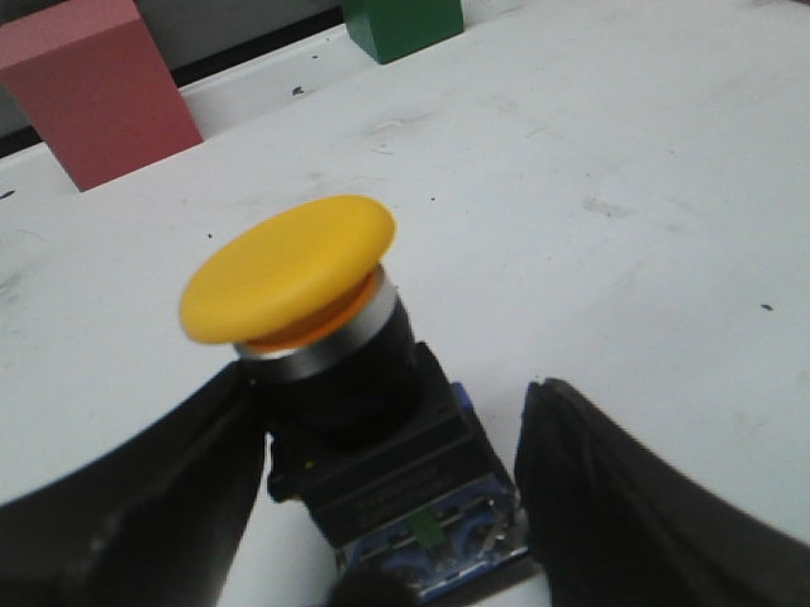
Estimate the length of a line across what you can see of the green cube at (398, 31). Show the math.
Actual size ≈ 6.1 cm
Opposite edges: (348, 31), (462, 31)
Size in pixels = 462 - 348 = 114 px
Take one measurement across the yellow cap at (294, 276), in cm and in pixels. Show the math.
Actual size ≈ 3.9 cm
Opposite edges: (191, 338), (392, 218)
Size in pixels = √((392 - 191)² + (338 - 218)²) = 234 px
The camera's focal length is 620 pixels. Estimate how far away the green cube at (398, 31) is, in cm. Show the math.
Depth = focal length × actual size / size in pixels = 620 × 6.1 / 114 = 33.2 cm
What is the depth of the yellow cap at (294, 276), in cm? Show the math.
Depth = focal length × actual size / size in pixels = 620 × 3.9 / 234 = 10.3 cm
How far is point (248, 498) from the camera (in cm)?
10.6
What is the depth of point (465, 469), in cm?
11.2
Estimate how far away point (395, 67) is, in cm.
31.0
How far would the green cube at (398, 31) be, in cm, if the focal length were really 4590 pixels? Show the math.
Depth = focal length × actual size / size in pixels = 4590 × 6.1 / 114 = 245.6 cm
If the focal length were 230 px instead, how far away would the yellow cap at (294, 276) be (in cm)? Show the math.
Depth = focal length × actual size / size in pixels = 230 × 3.9 / 234 = 3.8 cm
